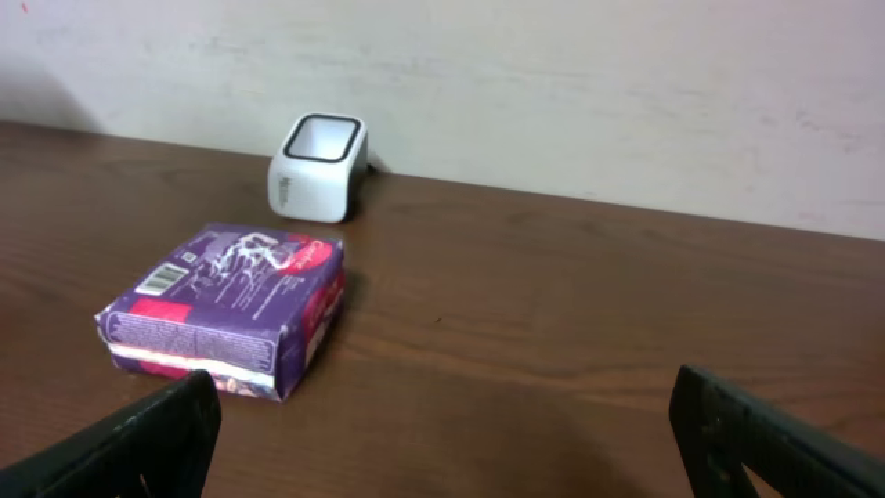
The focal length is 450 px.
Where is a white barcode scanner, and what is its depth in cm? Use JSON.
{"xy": [318, 165], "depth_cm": 45.9}
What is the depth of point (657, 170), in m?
0.545
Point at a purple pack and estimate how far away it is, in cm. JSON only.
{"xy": [226, 313], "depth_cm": 26.8}
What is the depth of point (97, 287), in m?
0.370
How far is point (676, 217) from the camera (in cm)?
54.7
